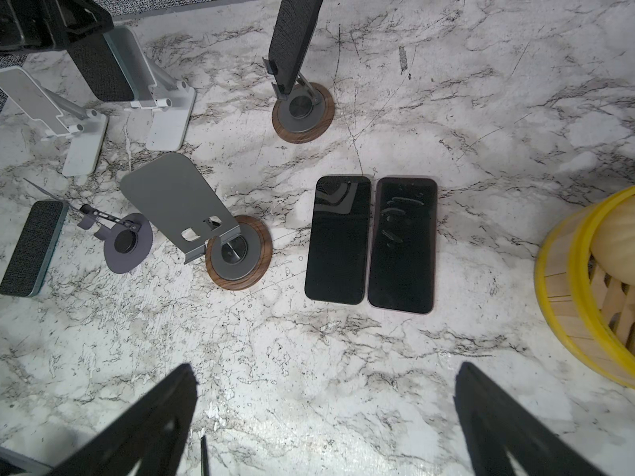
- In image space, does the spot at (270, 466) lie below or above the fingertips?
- below
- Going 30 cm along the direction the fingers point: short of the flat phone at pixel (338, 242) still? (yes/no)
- no
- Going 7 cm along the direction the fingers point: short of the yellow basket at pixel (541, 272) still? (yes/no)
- yes
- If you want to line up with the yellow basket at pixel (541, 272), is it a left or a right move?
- right
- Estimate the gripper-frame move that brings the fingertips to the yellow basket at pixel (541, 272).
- right: 21.5 cm, down: 6.5 cm, forward: 15.9 cm
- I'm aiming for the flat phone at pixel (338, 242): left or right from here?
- right
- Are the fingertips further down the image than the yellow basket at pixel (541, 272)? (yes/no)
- yes
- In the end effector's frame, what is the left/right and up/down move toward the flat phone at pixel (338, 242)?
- right: 1.4 cm, down: 7.0 cm
